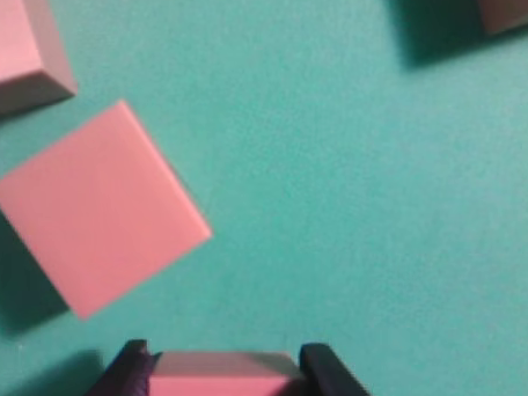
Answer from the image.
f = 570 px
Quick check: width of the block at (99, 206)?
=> It's about 0.029 m across.
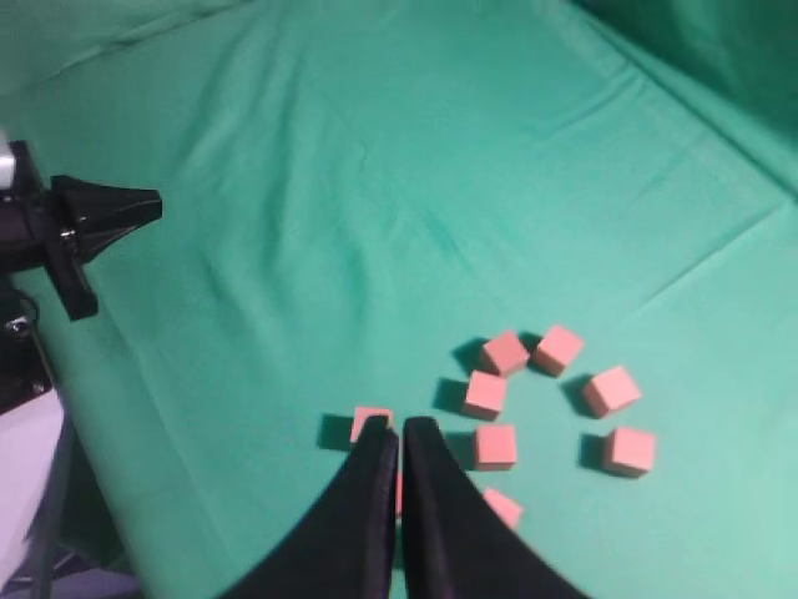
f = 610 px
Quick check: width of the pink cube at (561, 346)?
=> It's about 0.030 m across.
